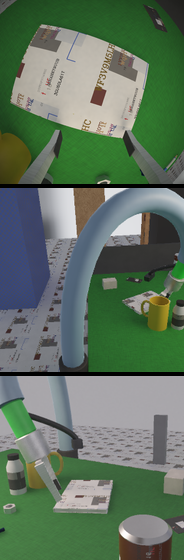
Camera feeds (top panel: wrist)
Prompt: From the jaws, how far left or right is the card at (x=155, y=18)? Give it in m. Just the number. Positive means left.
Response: -0.167

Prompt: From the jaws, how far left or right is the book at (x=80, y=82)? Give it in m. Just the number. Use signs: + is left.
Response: +0.016

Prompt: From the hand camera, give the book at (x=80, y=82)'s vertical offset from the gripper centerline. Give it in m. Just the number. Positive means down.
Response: -0.060

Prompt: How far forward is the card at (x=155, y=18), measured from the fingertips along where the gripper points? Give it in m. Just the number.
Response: 0.121

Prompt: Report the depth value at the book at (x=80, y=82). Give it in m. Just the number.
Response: 0.114

